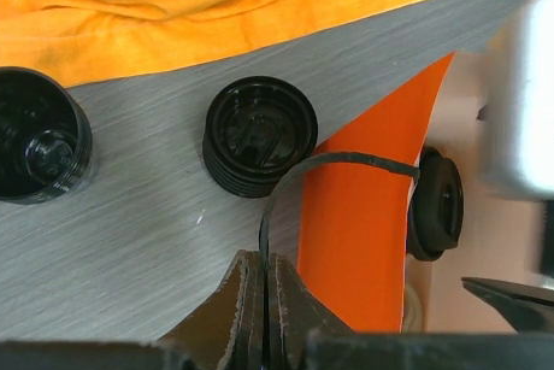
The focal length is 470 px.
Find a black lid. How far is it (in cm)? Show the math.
Pixel: (261, 131)
Opposite edges: (211, 174), (299, 91)
Apparent span = √((299 - 211)² + (174 - 91)²) = 121 px
True span ≈ 10.3 cm
Depth = focal length · true span / apparent span = 470 · 10.3 / 121 = 40.0 cm
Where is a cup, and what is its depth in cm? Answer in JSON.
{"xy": [12, 131], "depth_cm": 36.6}
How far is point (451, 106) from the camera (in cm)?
28.4
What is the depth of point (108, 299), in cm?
42.4
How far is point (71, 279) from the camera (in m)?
0.419
